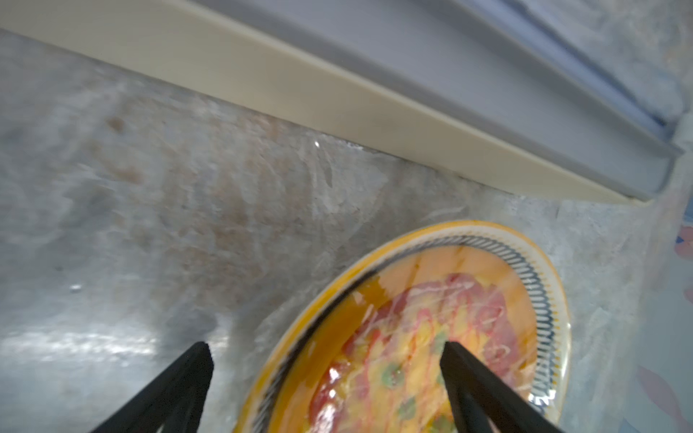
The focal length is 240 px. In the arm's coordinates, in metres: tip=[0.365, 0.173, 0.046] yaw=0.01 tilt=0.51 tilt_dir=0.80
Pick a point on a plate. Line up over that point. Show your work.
Plate: pixel (460, 281)
Going straight down, the gripper lands at: (324, 338)
Offset right in the picture ≈ 0.078 m
Offset up in the picture ≈ 0.014 m
Picture right, in the arm's axes = (cos(yaw), sin(yaw)) = (cos(0.01), sin(0.01)) = (1.000, 0.010)
Picture up, in the arm's axes = (-sin(yaw), cos(yaw)) = (-0.010, 1.000)
Move = offset right × picture right + offset up × picture up = 0.078 × (1.000, 0.010) + 0.014 × (-0.010, 1.000) = (0.078, 0.015) m
Target = tip + move = (0.365, 0.173) + (0.078, 0.015) = (0.443, 0.188) m
Length of the move = √(0.078² + 0.015²) = 0.079 m
Lined up before the move (within 0.02 m)? 0.079 ≥ 0.02, so no
